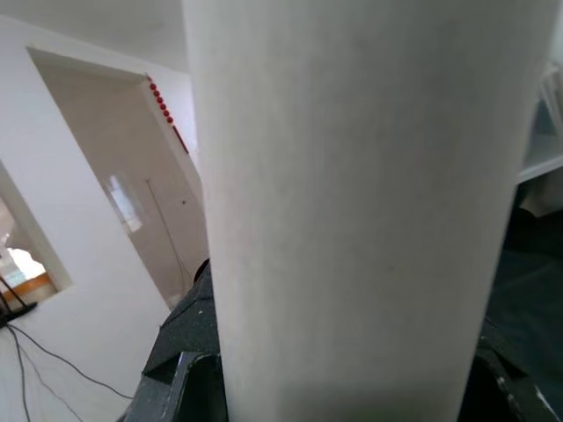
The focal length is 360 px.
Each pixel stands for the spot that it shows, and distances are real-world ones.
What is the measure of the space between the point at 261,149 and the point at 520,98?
0.034 meters

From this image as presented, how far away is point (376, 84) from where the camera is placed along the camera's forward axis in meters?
0.041

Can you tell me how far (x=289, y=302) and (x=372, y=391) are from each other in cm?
2.0

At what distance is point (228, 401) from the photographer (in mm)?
61

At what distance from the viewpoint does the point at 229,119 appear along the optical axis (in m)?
0.048

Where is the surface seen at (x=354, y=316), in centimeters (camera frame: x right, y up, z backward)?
(1.1, -1.6, -5.2)

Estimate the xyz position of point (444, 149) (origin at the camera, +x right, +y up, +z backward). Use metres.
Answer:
(0.020, 0.007, -0.044)

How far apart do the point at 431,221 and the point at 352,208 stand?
1.1cm

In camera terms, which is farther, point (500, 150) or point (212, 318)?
point (212, 318)

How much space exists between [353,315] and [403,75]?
1.30 inches

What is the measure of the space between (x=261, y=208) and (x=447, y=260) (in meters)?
0.027

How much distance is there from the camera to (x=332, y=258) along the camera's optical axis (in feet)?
0.160

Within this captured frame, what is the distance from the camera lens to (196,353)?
2.37 inches

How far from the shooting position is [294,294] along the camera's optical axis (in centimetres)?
5.2

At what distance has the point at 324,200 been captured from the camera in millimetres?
47

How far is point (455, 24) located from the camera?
0.039 metres

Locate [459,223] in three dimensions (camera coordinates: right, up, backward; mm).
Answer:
(24, -2, -48)

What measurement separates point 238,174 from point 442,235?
0.029 metres

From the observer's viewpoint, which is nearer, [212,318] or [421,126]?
[421,126]

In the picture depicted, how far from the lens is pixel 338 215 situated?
0.047 metres
